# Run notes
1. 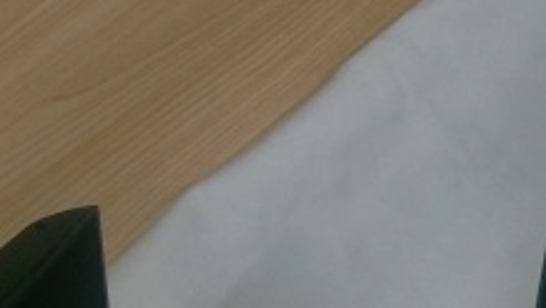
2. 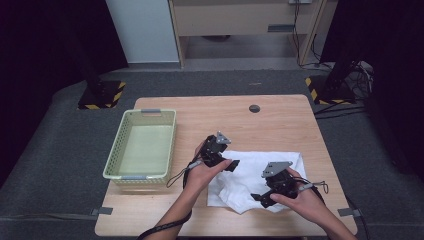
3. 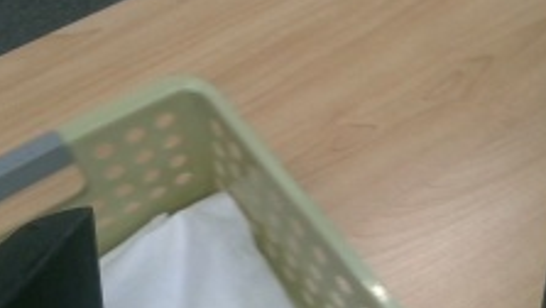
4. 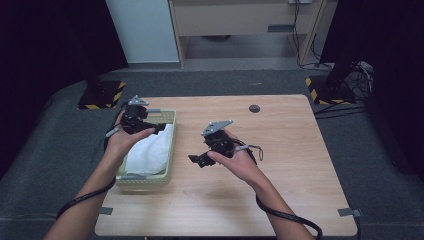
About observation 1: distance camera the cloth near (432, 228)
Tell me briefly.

It's about 17.9 centimeters away.

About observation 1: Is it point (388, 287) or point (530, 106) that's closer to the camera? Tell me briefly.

Point (388, 287) is nearer.

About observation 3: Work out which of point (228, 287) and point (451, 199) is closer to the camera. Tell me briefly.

The nearer one is point (228, 287).

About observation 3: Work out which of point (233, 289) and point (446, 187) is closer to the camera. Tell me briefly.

Point (233, 289) is the nearer one.

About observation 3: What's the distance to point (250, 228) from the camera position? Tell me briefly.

26.4 centimeters, roughly.

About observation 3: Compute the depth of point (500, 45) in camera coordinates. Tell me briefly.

About 36.2 centimeters.

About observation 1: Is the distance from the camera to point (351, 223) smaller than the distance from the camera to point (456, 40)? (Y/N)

Y

